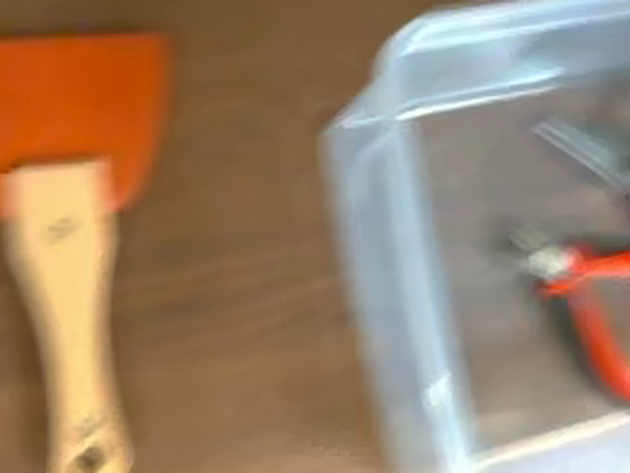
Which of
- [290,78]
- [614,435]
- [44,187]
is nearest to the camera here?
[44,187]

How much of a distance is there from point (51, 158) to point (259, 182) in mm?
84

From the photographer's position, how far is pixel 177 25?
329 millimetres

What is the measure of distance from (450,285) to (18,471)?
19.7 cm

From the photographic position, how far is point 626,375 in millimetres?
368

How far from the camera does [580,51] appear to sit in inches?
12.91

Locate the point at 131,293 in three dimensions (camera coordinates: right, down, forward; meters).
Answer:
(-0.074, 0.023, 0.313)

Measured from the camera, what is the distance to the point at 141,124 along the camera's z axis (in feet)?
1.030

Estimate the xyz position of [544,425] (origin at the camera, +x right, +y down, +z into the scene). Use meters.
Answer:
(0.105, 0.087, 0.359)

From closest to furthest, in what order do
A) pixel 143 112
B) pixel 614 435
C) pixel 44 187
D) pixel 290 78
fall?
pixel 44 187, pixel 143 112, pixel 290 78, pixel 614 435

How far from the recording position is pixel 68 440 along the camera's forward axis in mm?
284

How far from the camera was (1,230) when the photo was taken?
300 mm

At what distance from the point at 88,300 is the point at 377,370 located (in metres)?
0.127

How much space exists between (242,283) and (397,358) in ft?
0.248

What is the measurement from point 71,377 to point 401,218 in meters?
0.137

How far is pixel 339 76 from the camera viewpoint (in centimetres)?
34.8

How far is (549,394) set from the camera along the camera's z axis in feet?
1.184

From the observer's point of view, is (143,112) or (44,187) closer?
(44,187)

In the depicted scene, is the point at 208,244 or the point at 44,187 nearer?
the point at 44,187

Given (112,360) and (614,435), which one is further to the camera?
(614,435)

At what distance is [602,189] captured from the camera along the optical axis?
0.379 m

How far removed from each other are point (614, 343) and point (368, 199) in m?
0.138

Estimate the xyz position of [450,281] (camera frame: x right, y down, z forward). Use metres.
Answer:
(0.060, 0.020, 0.352)
